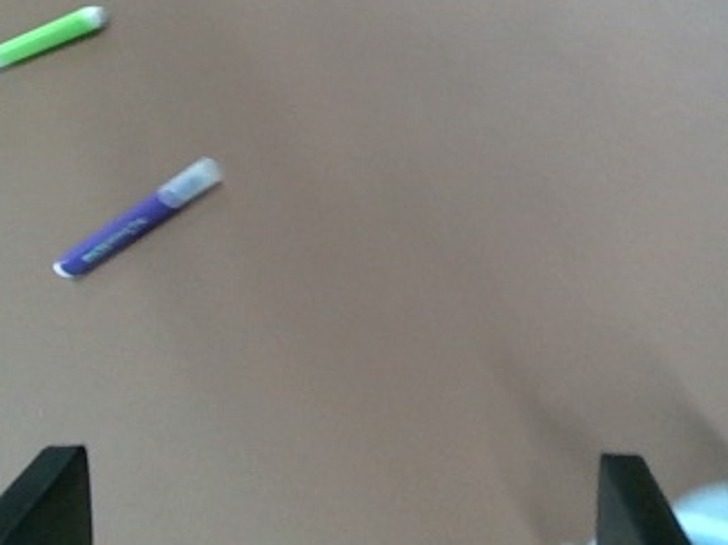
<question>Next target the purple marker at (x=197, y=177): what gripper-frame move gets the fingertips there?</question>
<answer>Estimate: 10.9 centimetres left, 0.9 centimetres up and 34.1 centimetres forward.</answer>
